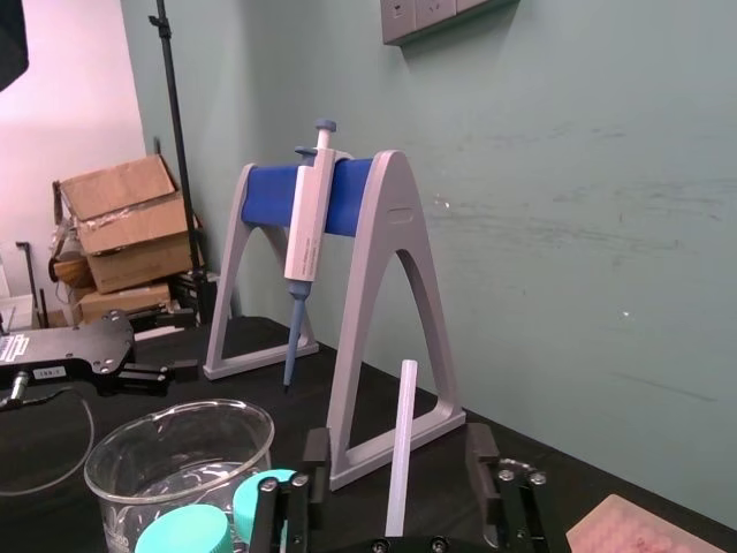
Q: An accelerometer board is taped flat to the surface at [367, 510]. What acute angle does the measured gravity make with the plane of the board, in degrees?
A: 90°
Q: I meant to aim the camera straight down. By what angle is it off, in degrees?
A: 78°
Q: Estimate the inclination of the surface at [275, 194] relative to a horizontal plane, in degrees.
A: 75°
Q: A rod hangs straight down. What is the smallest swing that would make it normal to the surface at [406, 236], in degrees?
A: 88°
